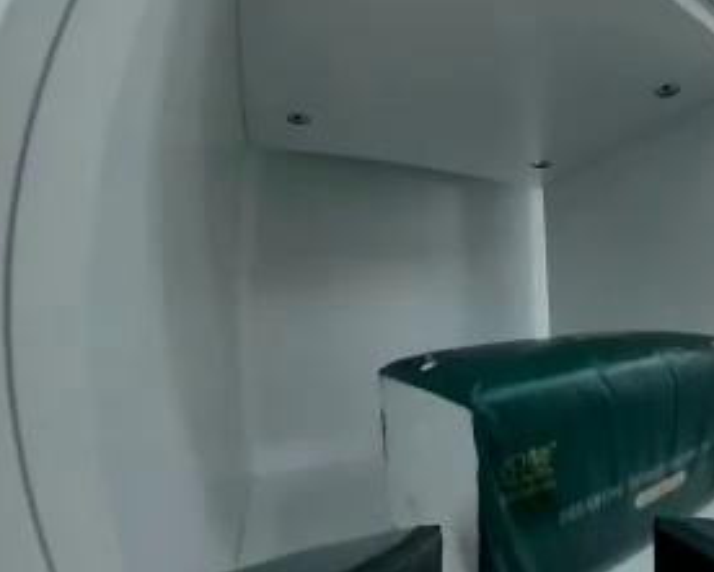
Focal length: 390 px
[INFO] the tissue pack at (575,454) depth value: 3.5 inches
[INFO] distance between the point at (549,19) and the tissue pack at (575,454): 7.1 inches
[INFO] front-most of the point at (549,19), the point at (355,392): the point at (549,19)
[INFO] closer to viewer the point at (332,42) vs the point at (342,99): the point at (332,42)
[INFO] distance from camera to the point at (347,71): 8.3 inches
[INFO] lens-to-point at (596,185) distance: 10.4 inches
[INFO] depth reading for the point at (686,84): 6.1 inches
